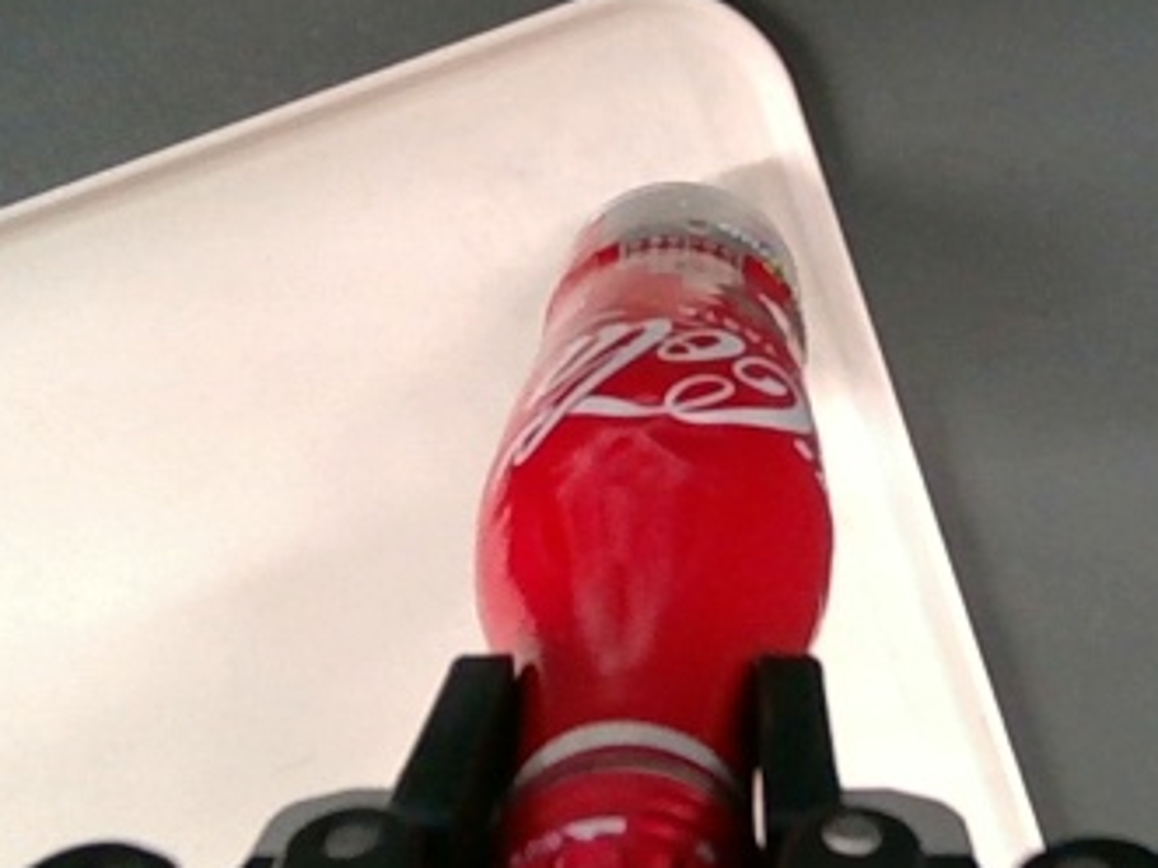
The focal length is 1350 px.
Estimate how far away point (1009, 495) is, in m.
0.33
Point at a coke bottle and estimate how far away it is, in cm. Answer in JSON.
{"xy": [655, 498], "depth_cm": 17.0}
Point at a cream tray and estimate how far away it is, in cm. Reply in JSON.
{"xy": [26, 519], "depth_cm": 34.1}
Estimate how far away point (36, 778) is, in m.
0.35
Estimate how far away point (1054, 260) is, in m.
0.31
